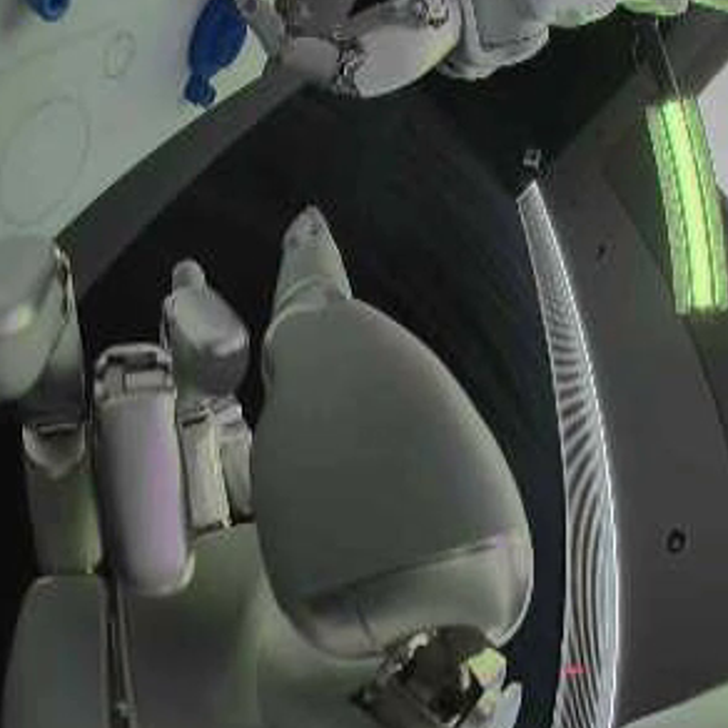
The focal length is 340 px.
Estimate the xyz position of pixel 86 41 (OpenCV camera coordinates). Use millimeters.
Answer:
(-124, -121, 88)

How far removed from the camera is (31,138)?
88 millimetres

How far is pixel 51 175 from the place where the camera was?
11.6cm

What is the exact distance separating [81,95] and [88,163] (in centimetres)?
4.7

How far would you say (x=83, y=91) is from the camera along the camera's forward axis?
0.106 meters

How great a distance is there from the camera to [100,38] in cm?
9.5

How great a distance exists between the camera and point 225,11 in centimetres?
16.6

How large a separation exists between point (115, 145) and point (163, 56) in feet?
0.195

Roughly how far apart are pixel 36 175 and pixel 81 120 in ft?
0.117

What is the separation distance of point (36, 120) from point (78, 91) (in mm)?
28

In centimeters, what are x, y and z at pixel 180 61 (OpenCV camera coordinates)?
(-12.3, -17.4, 17.3)

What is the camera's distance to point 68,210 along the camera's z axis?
0.484ft

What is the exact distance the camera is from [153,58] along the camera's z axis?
0.144 metres

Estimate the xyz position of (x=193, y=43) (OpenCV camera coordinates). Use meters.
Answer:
(-0.113, -0.182, 0.170)

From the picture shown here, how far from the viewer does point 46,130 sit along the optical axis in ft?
0.314

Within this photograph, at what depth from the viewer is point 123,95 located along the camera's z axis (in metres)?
0.139
